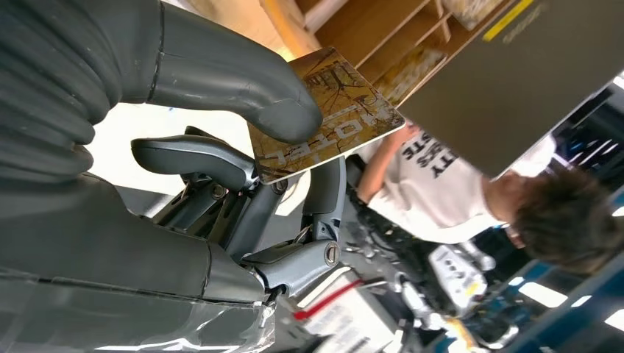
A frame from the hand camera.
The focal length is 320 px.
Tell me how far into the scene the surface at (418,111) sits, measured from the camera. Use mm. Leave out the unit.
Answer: 407
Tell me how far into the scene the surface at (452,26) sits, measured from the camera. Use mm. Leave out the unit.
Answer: 272
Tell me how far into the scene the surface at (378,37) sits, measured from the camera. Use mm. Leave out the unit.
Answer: 245
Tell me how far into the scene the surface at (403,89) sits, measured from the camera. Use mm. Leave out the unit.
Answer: 245
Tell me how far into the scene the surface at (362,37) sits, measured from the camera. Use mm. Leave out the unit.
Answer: 249
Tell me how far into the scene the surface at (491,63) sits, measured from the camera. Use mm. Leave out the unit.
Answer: 381
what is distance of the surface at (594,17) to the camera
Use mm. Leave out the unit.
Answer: 342
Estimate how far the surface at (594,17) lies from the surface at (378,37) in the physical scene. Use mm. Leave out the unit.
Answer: 281
